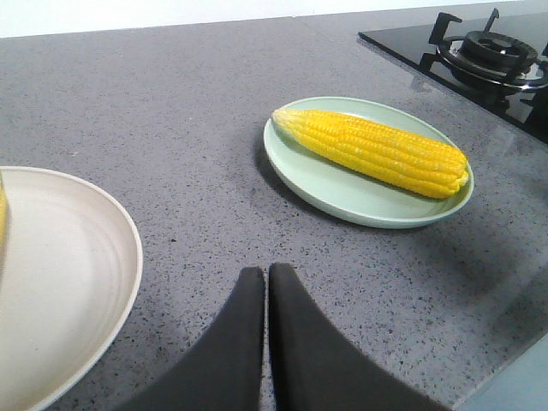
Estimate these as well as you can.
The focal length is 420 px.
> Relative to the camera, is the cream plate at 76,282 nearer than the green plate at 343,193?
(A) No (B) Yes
B
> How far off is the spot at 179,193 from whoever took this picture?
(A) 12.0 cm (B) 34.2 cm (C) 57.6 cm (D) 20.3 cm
B
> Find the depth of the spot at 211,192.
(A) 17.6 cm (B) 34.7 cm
B
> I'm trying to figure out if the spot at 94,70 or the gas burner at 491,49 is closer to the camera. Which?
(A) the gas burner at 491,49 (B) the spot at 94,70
B
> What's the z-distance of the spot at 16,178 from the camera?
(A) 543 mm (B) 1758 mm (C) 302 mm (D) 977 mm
C
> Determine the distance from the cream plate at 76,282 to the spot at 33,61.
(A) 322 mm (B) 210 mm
A
